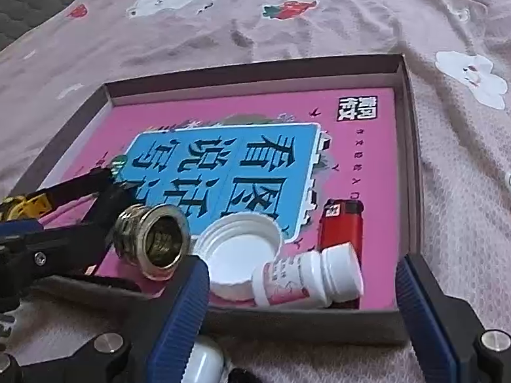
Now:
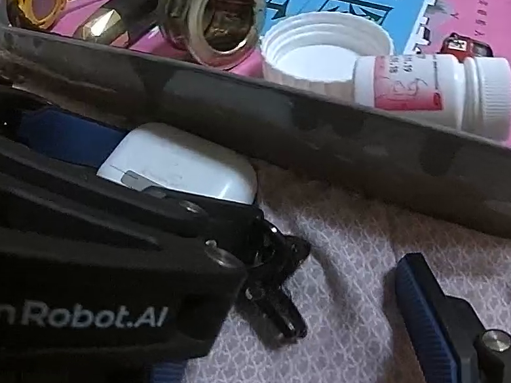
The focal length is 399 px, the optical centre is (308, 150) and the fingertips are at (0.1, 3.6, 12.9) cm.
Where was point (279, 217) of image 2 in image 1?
[241, 368]
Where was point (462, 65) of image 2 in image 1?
[317, 261]
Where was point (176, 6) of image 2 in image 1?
[126, 243]
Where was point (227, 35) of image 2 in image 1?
[166, 252]
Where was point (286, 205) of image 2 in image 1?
[243, 360]
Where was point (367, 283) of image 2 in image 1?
out of view
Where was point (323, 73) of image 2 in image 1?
[239, 273]
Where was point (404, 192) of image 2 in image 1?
[311, 337]
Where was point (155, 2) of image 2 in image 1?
[108, 227]
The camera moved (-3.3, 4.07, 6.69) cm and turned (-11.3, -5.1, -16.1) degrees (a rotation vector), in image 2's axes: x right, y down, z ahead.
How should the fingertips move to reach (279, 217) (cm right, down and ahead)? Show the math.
Match in image 1: (241, 368)
Lens distortion: too large to triangulate
Depth ≈ 12.6 cm
Right of the camera = (x − centre x) × depth / focal length = (279 − 308) × 12.6 / 399 = -0.9 cm
Down from the camera = (y − centre y) × depth / focal length = (217 − 150) × 12.6 / 399 = 2.1 cm
Offset = (right, down, depth) − fingertips = (-0.9, 2.1, 12.6) − (0.1, 3.6, 12.9) = (-1.0, -1.5, -0.3) cm
Would the fingertips close on that exact spot? maybe
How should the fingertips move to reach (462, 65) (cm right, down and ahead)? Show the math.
Match in image 1: (317, 261)
Lens distortion: too large to triangulate
Depth ≈ 11.3 cm
Right of the camera ≈ 4.7 cm
Down from the camera ≈ -2.6 cm
Offset = (right, down, depth) − fingertips = (4.7, -2.6, 11.3) − (0.1, 3.6, 12.9) = (4.6, -6.2, -1.6) cm
Would the fingertips close on that exact spot? no
